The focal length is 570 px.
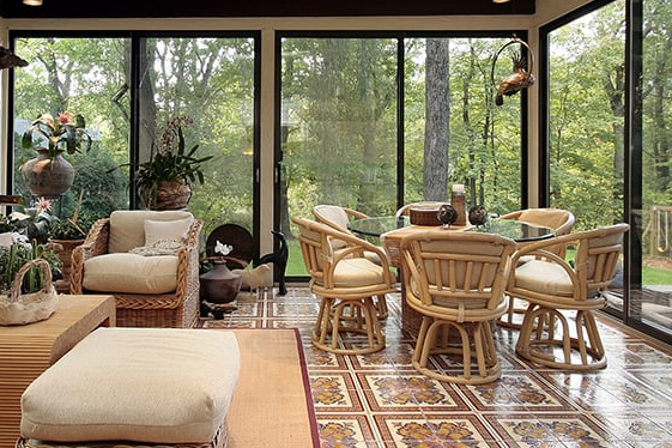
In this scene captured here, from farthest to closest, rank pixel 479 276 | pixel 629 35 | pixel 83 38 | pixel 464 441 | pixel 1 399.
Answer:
pixel 83 38, pixel 629 35, pixel 479 276, pixel 464 441, pixel 1 399

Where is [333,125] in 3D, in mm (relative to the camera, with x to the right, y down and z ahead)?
(-42, -1033, 5869)

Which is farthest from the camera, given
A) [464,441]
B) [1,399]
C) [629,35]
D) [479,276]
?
[629,35]

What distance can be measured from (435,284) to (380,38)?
3.31 metres

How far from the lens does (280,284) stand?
5.46 meters

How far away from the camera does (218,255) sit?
496cm

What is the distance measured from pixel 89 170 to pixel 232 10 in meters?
2.20

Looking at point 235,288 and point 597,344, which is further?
point 235,288

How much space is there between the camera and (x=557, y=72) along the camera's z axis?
5505mm

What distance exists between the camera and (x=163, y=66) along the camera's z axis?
5573 mm

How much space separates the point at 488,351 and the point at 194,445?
2.25m

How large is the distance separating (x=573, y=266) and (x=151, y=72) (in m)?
4.21

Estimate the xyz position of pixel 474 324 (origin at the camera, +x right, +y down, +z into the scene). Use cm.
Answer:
(79, 57, 358)

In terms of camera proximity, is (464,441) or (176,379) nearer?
(176,379)

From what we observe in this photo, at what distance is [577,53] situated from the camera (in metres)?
5.14

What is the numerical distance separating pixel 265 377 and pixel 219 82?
3408mm

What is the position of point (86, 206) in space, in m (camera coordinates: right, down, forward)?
(-2.57, -0.17, 5.56)

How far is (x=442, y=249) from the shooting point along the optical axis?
3.27 metres

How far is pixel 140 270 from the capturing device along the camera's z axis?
3708 mm

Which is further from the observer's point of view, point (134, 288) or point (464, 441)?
point (134, 288)

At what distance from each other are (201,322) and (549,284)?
7.98ft

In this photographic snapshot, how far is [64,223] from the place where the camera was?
486cm

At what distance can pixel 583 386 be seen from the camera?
11.3ft
